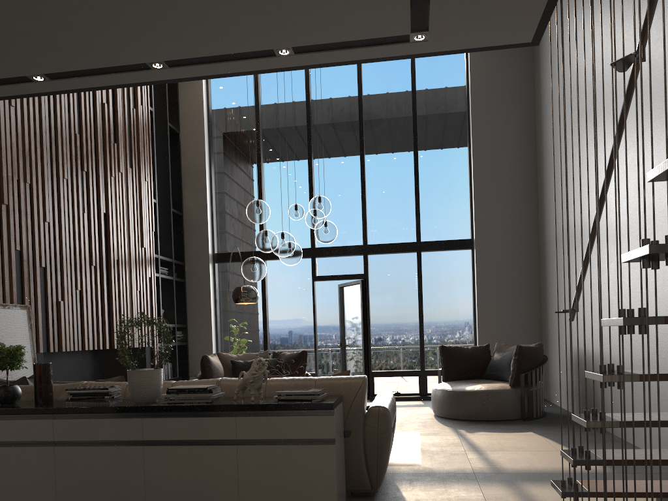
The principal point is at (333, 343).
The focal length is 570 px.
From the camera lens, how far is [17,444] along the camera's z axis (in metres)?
3.52

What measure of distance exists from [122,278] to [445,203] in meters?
5.07

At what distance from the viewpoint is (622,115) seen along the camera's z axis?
229cm

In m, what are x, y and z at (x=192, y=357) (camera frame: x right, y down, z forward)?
(-2.36, 0.24, 9.51)

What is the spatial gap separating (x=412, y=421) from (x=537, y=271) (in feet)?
11.3

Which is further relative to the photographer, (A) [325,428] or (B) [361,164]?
(B) [361,164]

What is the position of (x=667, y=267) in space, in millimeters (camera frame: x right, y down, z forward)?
(2532, -575, 4342)

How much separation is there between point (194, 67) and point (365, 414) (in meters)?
2.31

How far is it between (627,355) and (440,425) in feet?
7.10

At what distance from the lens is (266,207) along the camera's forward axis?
5591 millimetres

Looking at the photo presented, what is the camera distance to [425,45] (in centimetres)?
313

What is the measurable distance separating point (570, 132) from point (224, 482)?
5953 millimetres

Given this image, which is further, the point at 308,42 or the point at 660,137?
the point at 660,137

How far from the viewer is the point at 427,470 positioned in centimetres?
444

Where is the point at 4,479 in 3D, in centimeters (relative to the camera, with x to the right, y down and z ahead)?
(-203, 84, 352)

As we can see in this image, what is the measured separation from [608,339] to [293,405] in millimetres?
3893

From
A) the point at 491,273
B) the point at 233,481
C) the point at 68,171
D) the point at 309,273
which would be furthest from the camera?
the point at 309,273

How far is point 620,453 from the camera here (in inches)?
112

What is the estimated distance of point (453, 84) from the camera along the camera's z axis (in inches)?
357

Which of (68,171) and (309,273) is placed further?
(309,273)

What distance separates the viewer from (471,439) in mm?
5655

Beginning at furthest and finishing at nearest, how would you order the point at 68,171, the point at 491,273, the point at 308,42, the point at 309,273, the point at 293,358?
1. the point at 309,273
2. the point at 491,273
3. the point at 293,358
4. the point at 68,171
5. the point at 308,42

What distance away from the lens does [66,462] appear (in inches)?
136
